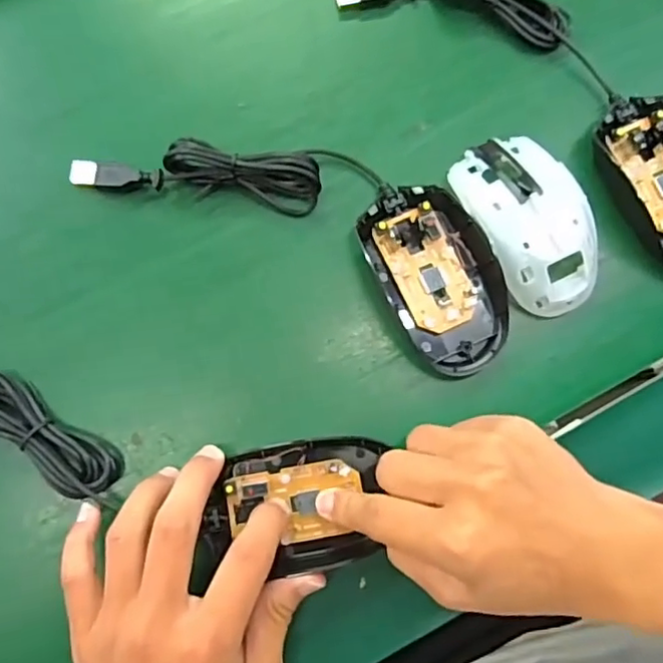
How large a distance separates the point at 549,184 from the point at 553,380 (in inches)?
4.18

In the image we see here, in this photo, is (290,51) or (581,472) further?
(290,51)

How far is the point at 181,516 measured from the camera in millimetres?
265

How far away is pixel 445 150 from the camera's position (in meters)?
0.347

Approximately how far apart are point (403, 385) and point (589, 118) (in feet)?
0.626

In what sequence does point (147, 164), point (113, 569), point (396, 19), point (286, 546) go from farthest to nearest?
point (396, 19), point (147, 164), point (286, 546), point (113, 569)

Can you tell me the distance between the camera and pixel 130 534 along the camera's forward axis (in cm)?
26.8

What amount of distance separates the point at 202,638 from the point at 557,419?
207 mm

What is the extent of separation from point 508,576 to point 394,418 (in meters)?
0.111

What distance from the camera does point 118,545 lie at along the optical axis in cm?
26.7

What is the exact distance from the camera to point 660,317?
35.4cm

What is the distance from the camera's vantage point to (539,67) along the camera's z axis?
0.363m

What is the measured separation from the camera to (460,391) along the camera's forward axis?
334mm

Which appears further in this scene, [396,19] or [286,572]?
[396,19]

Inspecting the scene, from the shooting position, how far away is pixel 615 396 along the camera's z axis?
0.335m

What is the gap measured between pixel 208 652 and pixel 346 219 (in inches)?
8.77

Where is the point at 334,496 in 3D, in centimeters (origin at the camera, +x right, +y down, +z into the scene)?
(0.1, 8.0, 29.5)

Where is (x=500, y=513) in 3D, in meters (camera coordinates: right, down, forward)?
(0.067, 0.072, 0.243)

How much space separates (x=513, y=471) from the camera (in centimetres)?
25.4

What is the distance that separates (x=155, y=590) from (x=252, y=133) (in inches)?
9.34

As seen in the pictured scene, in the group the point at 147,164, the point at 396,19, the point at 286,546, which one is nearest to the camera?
the point at 286,546

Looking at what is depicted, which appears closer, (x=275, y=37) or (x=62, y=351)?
(x=62, y=351)

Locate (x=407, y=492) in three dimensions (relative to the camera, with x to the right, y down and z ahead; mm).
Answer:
(33, 70, 265)
